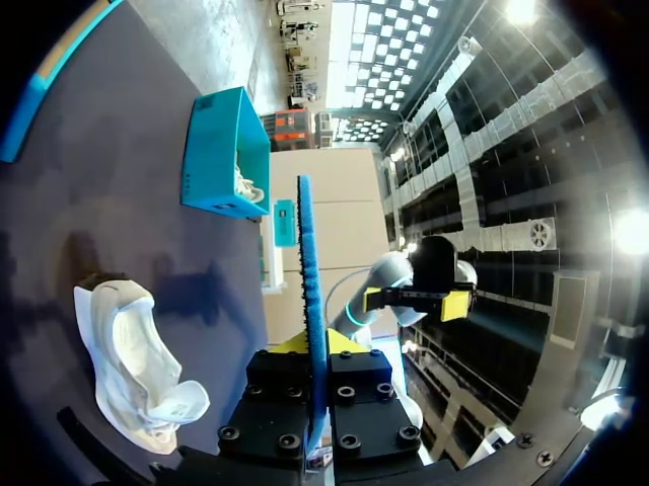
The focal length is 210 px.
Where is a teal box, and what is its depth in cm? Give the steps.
Pixel: (285, 207)
Edge pixels: (285, 199), (285, 246)
Apparent size = 246 - 199 = 47 px
Physical size ≈ 40.6 cm
Distance from the camera = focal length × physical size / apparent size = 210 × 40.6 / 47 = 181.4 cm
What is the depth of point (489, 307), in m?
3.640
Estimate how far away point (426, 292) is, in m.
0.271
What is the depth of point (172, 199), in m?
0.369
